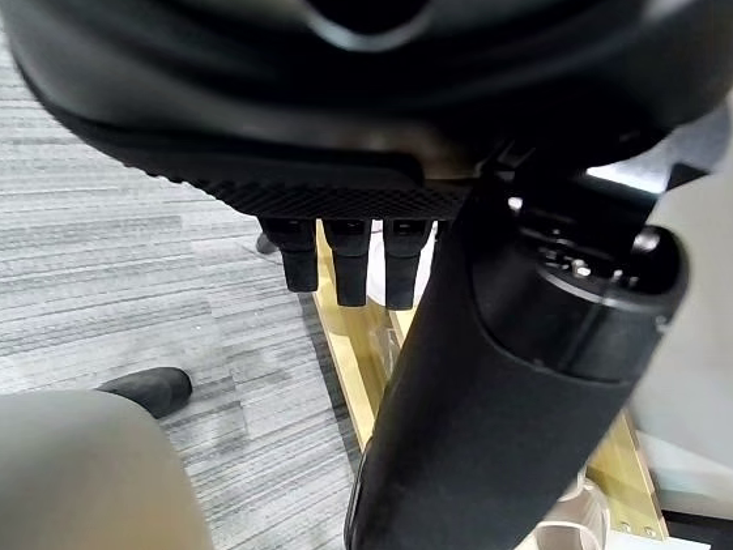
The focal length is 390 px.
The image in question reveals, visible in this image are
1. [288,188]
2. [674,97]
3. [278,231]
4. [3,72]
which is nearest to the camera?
[674,97]

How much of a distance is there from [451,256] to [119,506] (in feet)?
0.448

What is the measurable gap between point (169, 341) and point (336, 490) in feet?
1.126

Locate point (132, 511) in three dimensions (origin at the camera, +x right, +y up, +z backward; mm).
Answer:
(-75, -76, -129)

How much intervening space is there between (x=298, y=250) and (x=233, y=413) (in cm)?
51.1

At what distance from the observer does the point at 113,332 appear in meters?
0.542

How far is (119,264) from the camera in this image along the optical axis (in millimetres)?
558

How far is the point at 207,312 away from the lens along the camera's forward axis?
58.9cm

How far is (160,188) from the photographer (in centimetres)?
59.5

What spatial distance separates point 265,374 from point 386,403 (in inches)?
22.66

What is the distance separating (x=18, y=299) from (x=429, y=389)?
631 millimetres

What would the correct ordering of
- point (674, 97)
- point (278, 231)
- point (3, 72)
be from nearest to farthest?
1. point (674, 97)
2. point (278, 231)
3. point (3, 72)

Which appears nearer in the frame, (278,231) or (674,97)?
(674,97)

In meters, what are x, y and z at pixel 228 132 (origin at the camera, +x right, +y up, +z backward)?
(-0.018, 0.018, -0.053)

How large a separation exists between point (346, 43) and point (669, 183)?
46 millimetres

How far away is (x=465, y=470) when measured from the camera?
0.061m

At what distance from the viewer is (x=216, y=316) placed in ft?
1.946

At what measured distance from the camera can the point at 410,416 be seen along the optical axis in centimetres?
6.3

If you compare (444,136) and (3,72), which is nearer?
(444,136)

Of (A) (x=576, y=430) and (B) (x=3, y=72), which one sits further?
(B) (x=3, y=72)

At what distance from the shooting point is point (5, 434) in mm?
121

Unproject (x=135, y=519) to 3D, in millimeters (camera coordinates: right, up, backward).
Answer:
(-74, -78, -129)

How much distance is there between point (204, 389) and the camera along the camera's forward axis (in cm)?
57.6
